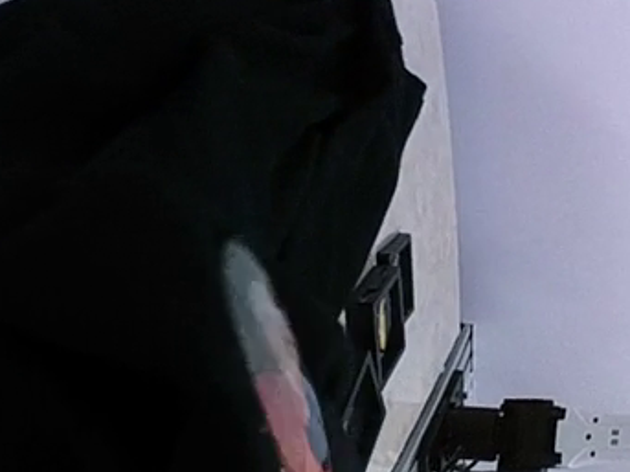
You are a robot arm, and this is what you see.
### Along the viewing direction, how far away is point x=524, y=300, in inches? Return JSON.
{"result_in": 33.5}

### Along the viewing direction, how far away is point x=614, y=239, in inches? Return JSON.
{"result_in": 30.8}

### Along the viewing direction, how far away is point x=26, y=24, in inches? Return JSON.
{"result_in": 6.4}

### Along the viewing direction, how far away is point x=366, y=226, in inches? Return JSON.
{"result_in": 16.4}

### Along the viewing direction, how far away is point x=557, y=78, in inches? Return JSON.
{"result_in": 30.1}

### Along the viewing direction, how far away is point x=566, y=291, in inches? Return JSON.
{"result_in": 32.5}

